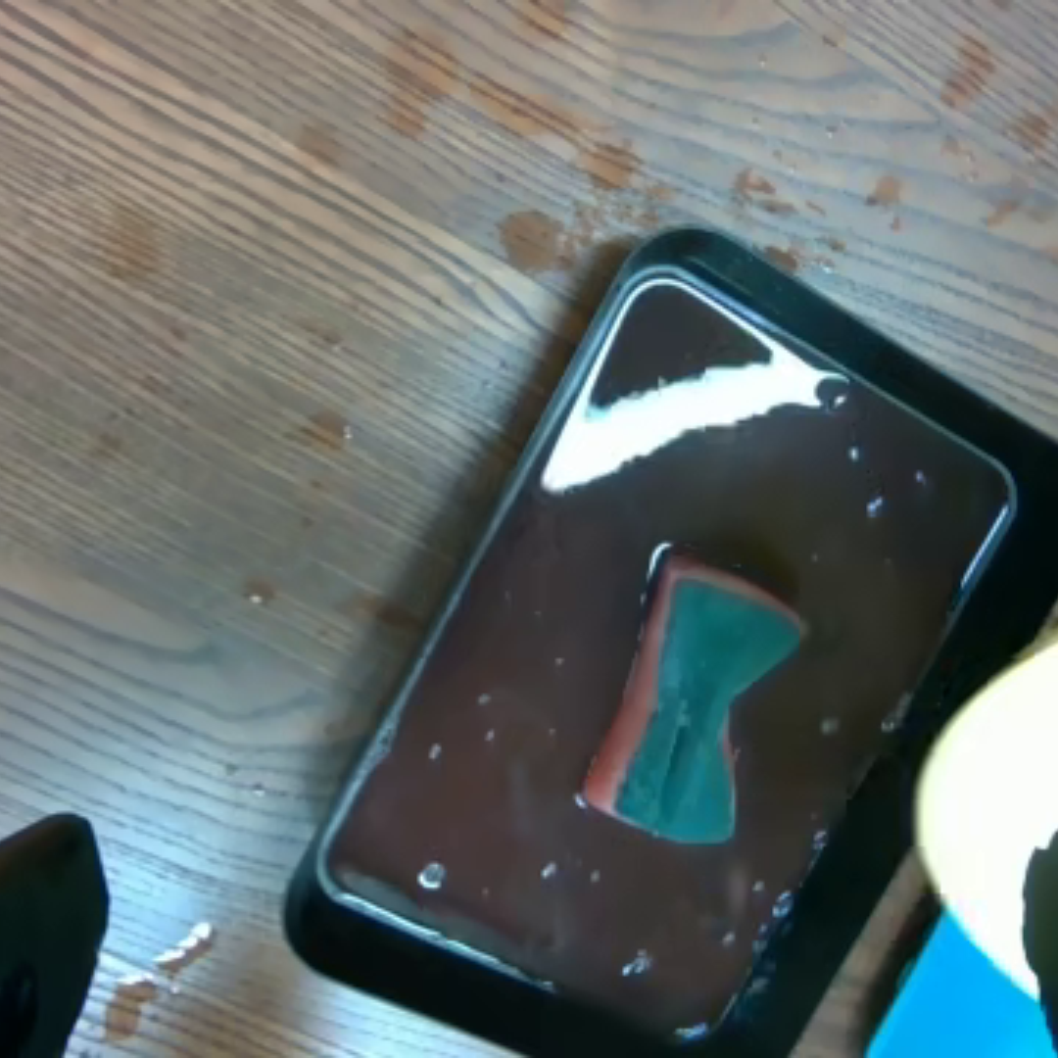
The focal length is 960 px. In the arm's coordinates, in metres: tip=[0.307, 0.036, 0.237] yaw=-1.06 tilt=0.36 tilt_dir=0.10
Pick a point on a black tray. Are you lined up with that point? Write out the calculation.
Black tray: pixel (404, 968)
Where the gripper would land: (459, 541)
Offset right in the picture ≈ -0.021 m
Offset up in the picture ≈ -0.152 m
Picture right, in the arm's axes = (cos(yaw), sin(yaw)) = (cos(-1.06), sin(-1.06)) = (0.489, -0.872)
Picture up, in the arm's axes = (-sin(yaw), cos(yaw)) = (0.872, 0.489)
Move = offset right × picture right + offset up × picture up = -0.021 × (0.489, -0.872) + (-0.152) × (0.872, 0.489) = (-0.143, -0.056) m
Goal = tip + move = (0.307, 0.036) + (-0.143, -0.056) = (0.164, -0.020) m
Length of the move = √((-0.143)² + (-0.056)²) = 0.154 m
Lined up (within 0.02 m)? 0.154 ≥ 0.02, so no
